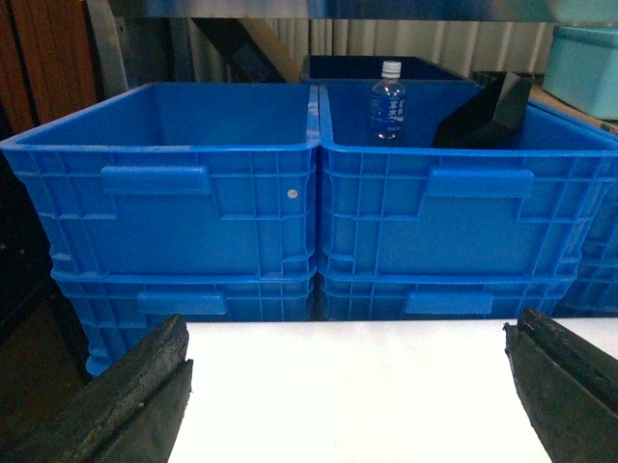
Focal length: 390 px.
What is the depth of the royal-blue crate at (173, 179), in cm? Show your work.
Real size ≈ 29.8 cm
Edges: (18, 177), (313, 181)
Size in the image = √((313 - 18)² + (181 - 177)²) = 295 px
Depth = focal length · real size / size in the image = 390 · 29.8 / 295 = 39.4 cm
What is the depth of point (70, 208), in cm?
39.6
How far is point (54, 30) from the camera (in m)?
0.645
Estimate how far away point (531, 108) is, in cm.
56.8
